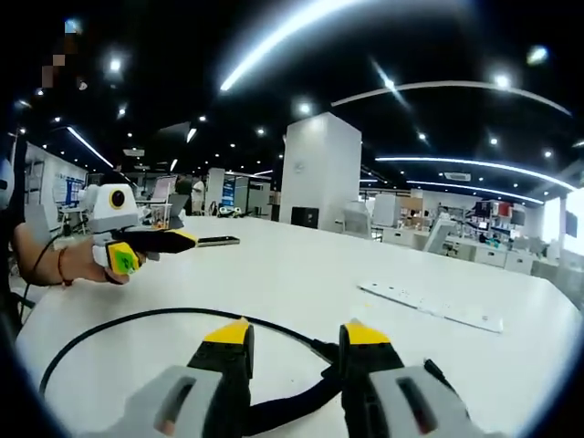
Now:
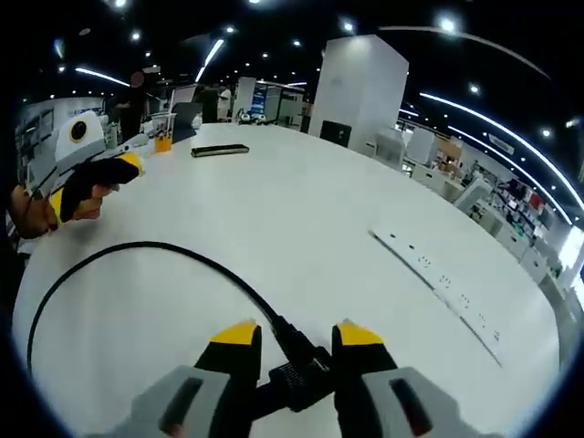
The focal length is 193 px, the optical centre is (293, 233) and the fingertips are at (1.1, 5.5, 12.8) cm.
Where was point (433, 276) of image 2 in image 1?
[414, 300]
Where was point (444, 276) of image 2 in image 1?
[424, 297]
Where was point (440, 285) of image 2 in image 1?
[421, 304]
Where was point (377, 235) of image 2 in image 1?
[362, 287]
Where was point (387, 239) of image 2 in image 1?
[371, 287]
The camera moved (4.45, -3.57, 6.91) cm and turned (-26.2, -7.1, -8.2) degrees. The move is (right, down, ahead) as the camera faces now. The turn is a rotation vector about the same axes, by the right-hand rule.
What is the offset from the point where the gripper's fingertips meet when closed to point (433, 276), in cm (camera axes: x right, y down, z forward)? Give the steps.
Same point in image 1: (414, 300)
Lens distortion: too large to triangulate
Estimated depth ≈ 20.2 cm
Right of the camera ≈ 18.7 cm
Down from the camera ≈ 5.7 cm
From the fingertips = (right, down, depth) - fingertips = (18.7, 5.7, 20.2) - (1.1, 5.5, 12.8) = (17.6, 0.2, 7.4) cm
Is that point where the fingertips would close? no
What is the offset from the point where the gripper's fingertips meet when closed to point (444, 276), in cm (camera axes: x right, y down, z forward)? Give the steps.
Same point in image 1: (424, 297)
Lens distortion: too large to triangulate
Estimated depth ≈ 20.6 cm
Right of the camera ≈ 21.4 cm
Down from the camera ≈ 6.0 cm
From the fingertips = (right, down, depth) - fingertips = (21.4, 6.0, 20.6) - (1.1, 5.5, 12.8) = (20.3, 0.5, 7.8) cm
Is that point where the fingertips would close? no
